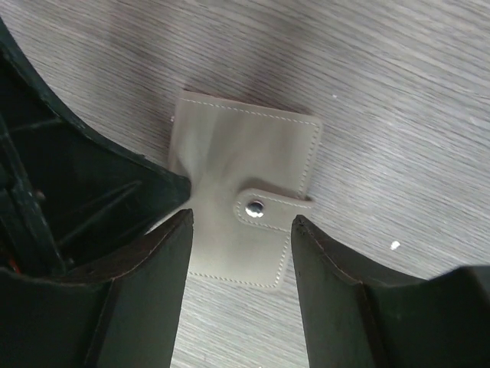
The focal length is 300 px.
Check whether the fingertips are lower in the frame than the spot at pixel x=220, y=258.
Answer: Nope
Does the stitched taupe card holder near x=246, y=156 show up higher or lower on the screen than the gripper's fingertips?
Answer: Higher
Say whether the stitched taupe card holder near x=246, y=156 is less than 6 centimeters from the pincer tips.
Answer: Yep
